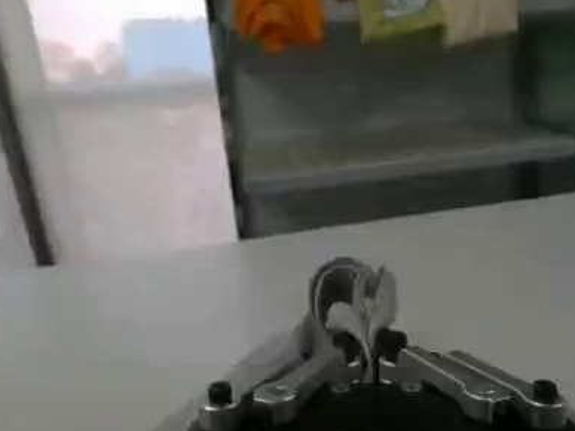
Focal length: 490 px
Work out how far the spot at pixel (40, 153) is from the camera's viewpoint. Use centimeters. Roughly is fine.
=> Close to 168 cm.
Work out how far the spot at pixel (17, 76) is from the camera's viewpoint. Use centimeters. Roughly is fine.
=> Close to 161 cm.
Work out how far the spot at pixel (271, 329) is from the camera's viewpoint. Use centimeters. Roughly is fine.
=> Close to 41 cm.
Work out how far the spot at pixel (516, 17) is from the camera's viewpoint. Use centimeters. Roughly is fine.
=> Close to 109 cm.
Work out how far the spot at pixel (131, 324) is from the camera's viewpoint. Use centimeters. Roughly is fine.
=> Close to 45 cm.
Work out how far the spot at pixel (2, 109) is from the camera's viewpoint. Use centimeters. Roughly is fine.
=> Close to 162 cm.
